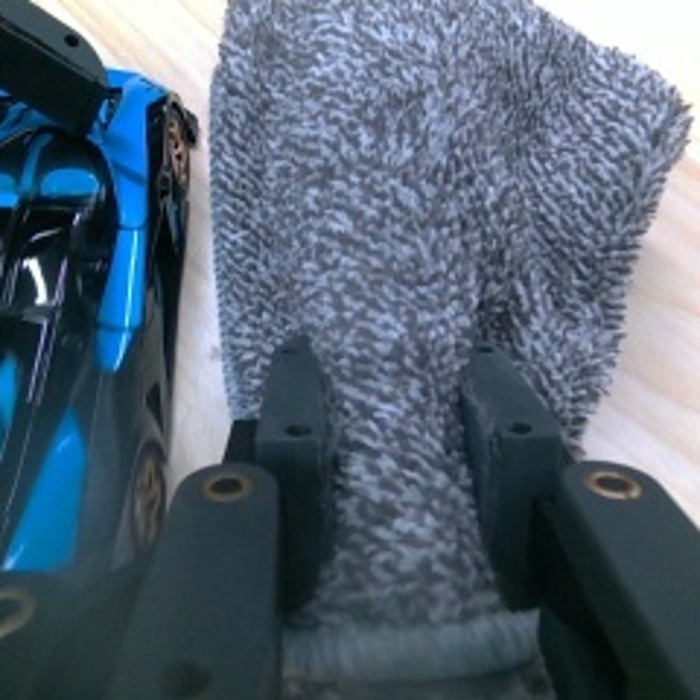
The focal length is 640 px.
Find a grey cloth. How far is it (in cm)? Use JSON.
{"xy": [427, 188], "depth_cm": 10.0}
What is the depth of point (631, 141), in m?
0.118
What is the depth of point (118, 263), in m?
0.139
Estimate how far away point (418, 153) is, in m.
0.102
